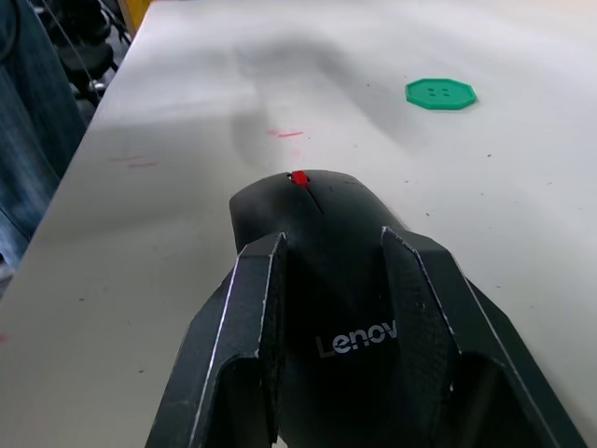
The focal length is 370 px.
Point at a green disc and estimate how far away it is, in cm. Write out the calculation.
Pixel: (430, 93)
Edge pixels: (406, 94), (474, 94)
Span in pixels = 474 - 406 = 68 px
True span ≈ 4.3 cm
Distance from the camera = focal length · true span / span in pixels = 370 · 4.3 / 68 = 23.4 cm
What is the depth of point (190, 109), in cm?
23.9
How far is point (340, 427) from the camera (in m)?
0.081
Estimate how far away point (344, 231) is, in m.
0.101
